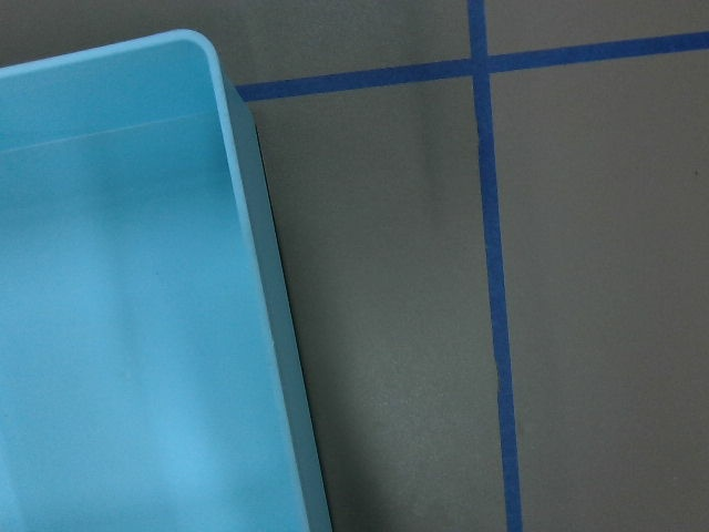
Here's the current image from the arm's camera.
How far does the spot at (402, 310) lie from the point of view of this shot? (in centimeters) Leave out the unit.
32.5
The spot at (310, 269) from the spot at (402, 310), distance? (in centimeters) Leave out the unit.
6.4
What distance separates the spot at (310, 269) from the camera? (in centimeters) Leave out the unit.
32.3
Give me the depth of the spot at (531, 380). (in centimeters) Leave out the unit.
32.9
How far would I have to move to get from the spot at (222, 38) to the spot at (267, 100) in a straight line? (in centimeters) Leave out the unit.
4.6
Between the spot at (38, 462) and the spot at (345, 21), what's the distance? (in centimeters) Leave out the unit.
34.6
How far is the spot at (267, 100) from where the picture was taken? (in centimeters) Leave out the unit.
31.2
